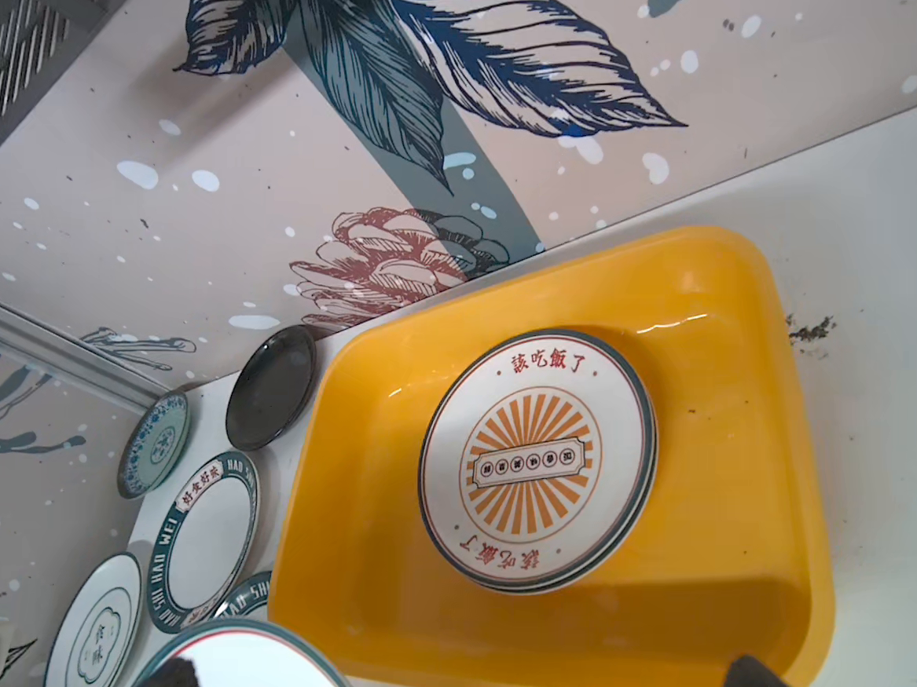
**Lateral shift needed to align the end effector with the white orange-sunburst plate at 539,449 (cm)?**
right 5.9 cm

**Going 10 cm along the direction the fingers point: short of the white orange-sunburst plate at 539,449 still? Return a boolean.**
true

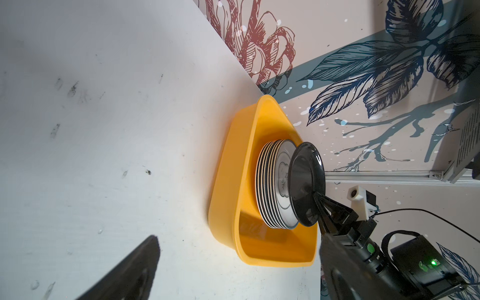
**Lateral shift needed to align the end effector with the small black plate at 305,169 (cm)?**
right 14.1 cm

**Going 34 cm along the direction the fingers point: short of the small black plate at 305,169 still? Return a boolean.**
false

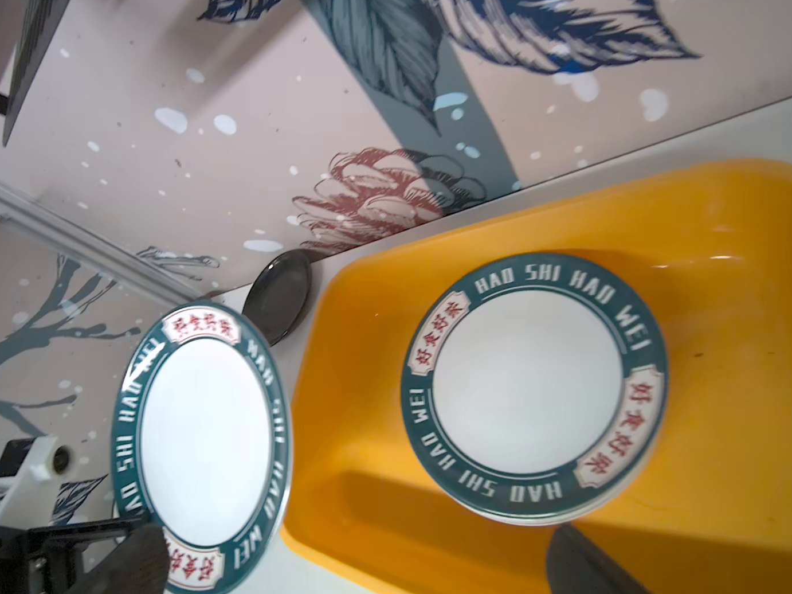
**Lateral shift needed to align the end effector with the top plate at 537,372 (cm)?**
right 13.1 cm

**Going 7 cm along the direction the fingers point: short of the top plate at 537,372 still? Return a boolean.**
true

